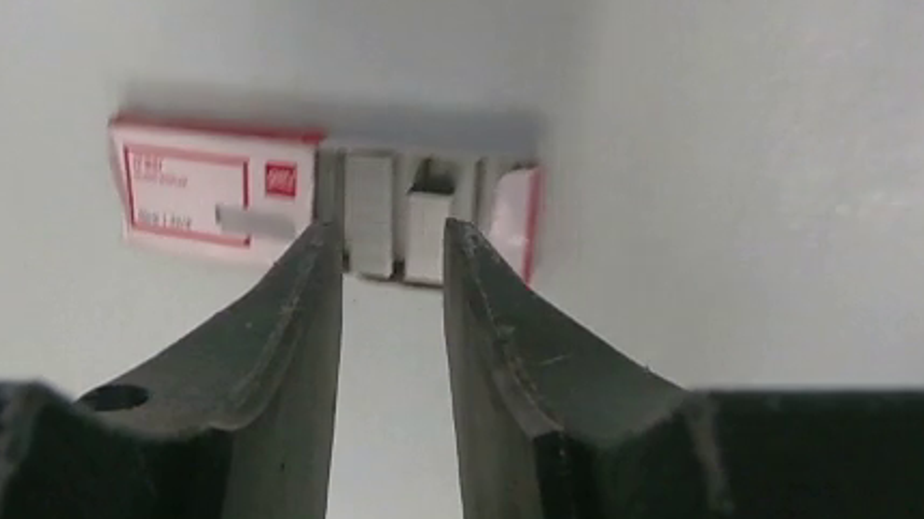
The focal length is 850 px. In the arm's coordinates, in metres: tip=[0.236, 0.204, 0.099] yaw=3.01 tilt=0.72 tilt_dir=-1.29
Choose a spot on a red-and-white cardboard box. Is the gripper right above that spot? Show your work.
Red-and-white cardboard box: pixel (212, 190)
Spot straight below the gripper: (495, 136)
Gap right in the picture ≈ -0.080 m
Gap up in the picture ≈ -0.019 m
Picture right, in the arm's axes = (cos(yaw), sin(yaw)) = (cos(3.01), sin(3.01)) = (-0.991, 0.131)
Picture up, in the arm's axes = (-sin(yaw), cos(yaw)) = (-0.131, -0.991)
Move = gap right * picture right + gap up * picture up = -0.080 * (-0.991, 0.131) + (-0.019) * (-0.131, -0.991) = (0.082, 0.008) m
New position = tip + move = (0.236, 0.204) + (0.082, 0.008) = (0.318, 0.212) m
Length of the move = sqrt(0.082^2 + 0.008^2) = 0.082 m
Lined up (within 0.02 m)? 0.082 >= 0.02, so no
